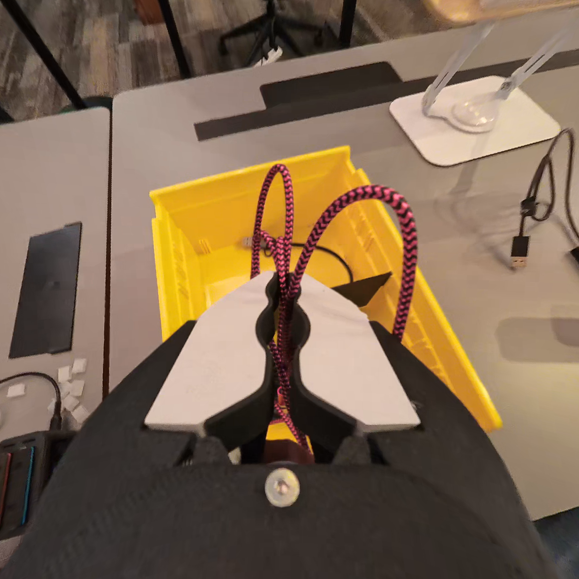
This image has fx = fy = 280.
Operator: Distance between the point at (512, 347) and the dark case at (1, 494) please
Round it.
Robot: 50cm
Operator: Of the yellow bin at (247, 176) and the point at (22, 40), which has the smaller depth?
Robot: the yellow bin at (247, 176)
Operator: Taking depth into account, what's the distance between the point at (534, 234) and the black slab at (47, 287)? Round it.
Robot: 64cm
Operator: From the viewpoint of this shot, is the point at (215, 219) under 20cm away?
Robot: no
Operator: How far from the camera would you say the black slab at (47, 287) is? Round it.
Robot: 36cm
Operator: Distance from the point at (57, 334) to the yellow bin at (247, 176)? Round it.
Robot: 30cm
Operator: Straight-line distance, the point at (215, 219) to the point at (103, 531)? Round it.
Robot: 31cm
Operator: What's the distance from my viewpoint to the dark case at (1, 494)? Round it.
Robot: 22cm
